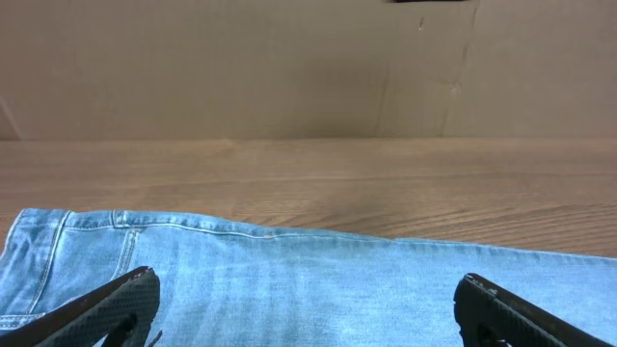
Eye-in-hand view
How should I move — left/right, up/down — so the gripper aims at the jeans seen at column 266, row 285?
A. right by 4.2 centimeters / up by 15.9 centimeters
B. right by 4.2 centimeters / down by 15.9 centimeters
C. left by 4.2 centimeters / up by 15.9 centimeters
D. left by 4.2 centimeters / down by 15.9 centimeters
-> D
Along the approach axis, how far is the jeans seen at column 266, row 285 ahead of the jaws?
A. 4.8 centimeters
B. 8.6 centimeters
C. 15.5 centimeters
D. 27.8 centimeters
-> C
